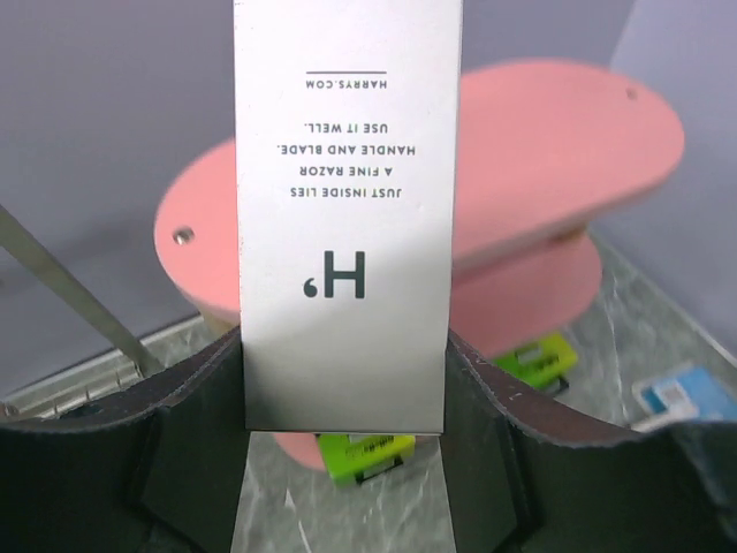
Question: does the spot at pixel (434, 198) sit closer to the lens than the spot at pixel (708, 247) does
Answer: yes

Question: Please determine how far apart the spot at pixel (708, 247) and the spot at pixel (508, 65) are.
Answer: approximately 44.4 cm

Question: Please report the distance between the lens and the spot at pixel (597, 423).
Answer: approximately 7.0 cm

